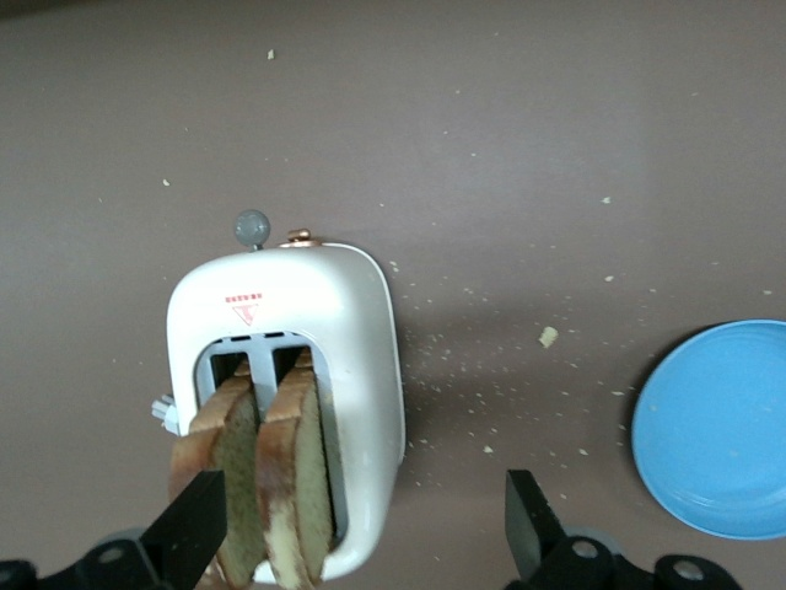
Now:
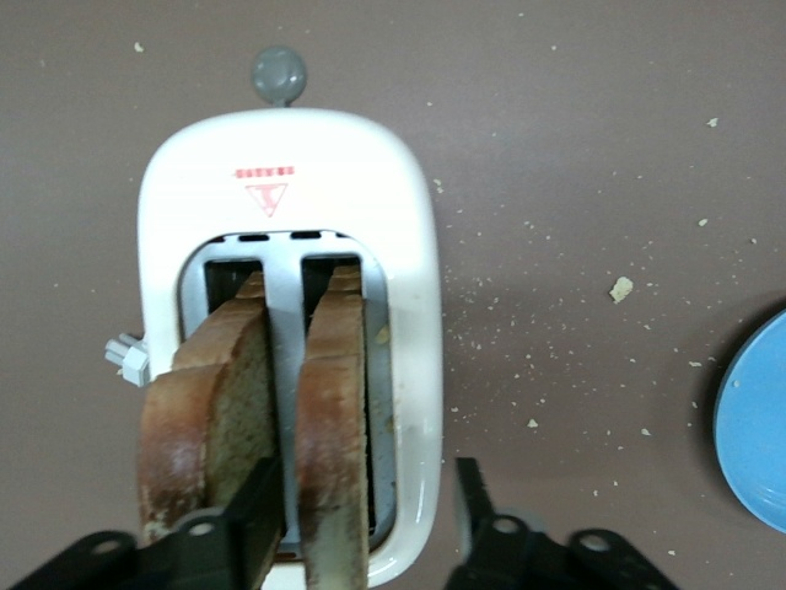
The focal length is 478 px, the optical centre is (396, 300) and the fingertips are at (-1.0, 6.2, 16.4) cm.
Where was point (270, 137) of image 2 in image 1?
[246, 274]
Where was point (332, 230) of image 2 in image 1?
[289, 331]
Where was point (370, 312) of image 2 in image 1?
[320, 382]
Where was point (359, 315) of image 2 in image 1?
[308, 387]
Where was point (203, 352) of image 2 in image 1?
[207, 419]
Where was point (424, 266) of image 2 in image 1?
[351, 350]
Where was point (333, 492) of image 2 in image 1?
[277, 502]
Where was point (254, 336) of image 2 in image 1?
[243, 403]
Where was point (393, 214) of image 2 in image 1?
[328, 318]
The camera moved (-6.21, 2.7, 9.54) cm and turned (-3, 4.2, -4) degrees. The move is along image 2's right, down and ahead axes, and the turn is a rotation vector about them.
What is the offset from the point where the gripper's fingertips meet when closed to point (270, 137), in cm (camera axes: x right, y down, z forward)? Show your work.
Same point in image 1: (246, 274)
Lens distortion: small
Without the rotation = (246, 274) rotated by (3, -4.2, 4) degrees = (209, 236)
Parallax in y = 236 − 137 = 99 px
Pixels from centre = 236 − 300 = -64 px
Depth = (focal length × move down − pixels from centre × move ahead) / parallax = (478 × 2.7 − (-64) × 9.54) / 99 = (1290.6 − (-610.56)) / 99 = 1901.16 / 99 = 19.2 cm
Right of the camera = (x − centre x) × depth / focal length = (270 − 396) × 19.2 / 478 = -5.1 cm
Down from the camera = (y − centre y) × depth / focal length = (137 − 300) × 19.2 / 478 = -6.5 cm
From the fingertips = (right, down, depth) − fingertips = (-5.1, -6.5, 19.2) − (-1.0, 6.2, 16.4) = (-4.1, -12.7, 2.8) cm
If I closed now, would that point be between the fingertips? no
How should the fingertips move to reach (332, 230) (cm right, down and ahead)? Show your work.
Same point in image 1: (289, 331)
Lens distortion: small
Without the rotation = (289, 331) rotated by (3, -4.2, 4) degrees = (251, 297)
Parallax in x = 251 − 332 = -81 px
Pixels from centre = 251 − 396 = -145 px
Depth = (focal length × move right − pixels from centre × move ahead) / parallax = (478 × (-6.21) − (-145) × 9.54) / (-81) = (-2968.38 − (-1383.3)) / (-81) = -1585.08 / (-81) = 19.6 cm
Right of the camera = (x − centre x) × depth / focal length = (332 − 396) × 19.6 / 478 = -2.6 cm
Down from the camera = (y − centre y) × depth / focal length = (230 − 300) × 19.6 / 478 = -2.9 cm
From the fingertips = (right, down, depth) − fingertips = (-2.6, -2.9, 19.6) − (-1.0, 6.2, 16.4) = (-1.6, -9.1, 3.2) cm
If I closed now, would that point be between the fingertips? no
